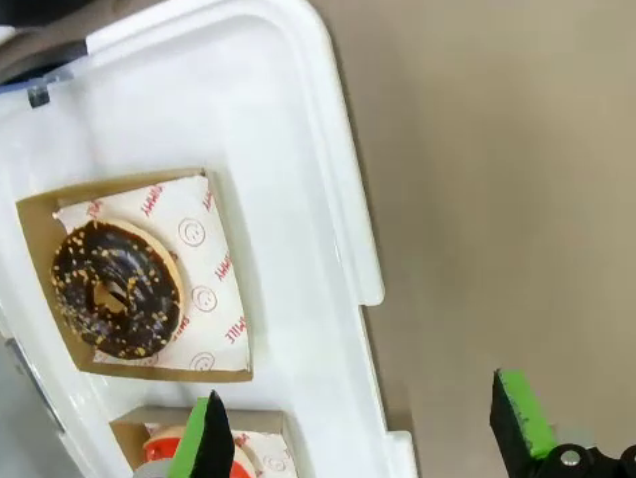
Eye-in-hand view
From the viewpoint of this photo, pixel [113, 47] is 0.235 m away.
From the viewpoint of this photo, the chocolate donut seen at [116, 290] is 0.279 m away.
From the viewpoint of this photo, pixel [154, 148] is 0.270 m away.
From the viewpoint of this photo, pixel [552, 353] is 0.280 m away.
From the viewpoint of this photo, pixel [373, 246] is 0.250 m away.
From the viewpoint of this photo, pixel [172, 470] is 0.102 m away.
